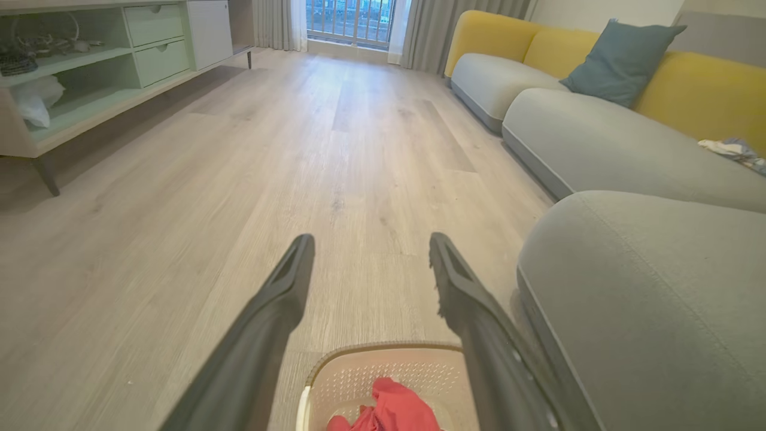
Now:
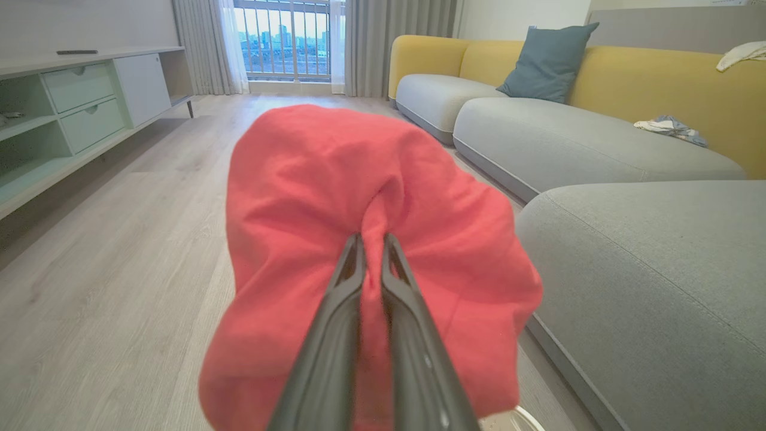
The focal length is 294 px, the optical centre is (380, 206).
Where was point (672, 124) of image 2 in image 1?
[741, 149]
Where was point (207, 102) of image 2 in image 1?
[266, 55]
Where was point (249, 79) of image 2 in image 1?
[308, 37]
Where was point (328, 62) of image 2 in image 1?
[389, 29]
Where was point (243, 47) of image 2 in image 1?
[307, 3]
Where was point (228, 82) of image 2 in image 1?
[288, 37]
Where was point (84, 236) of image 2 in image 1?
[144, 163]
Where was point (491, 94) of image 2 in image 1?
[551, 86]
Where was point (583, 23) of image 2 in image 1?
[670, 23]
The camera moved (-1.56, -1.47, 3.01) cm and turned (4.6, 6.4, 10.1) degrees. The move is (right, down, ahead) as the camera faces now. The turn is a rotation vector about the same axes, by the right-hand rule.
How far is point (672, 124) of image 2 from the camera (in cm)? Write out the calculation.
In image 1: (741, 149)
Lens distortion: too large to triangulate
Depth by eye ≈ 105.0 cm
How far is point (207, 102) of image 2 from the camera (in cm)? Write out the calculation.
In image 1: (266, 55)
Lens distortion: small
Without the rotation = (266, 55) rotated by (-4.6, -6.4, -10.1) degrees = (208, 102)
Parallax in x = 208 - 207 = 1 px, too small to triangulate
Depth by eye ≈ 278.2 cm
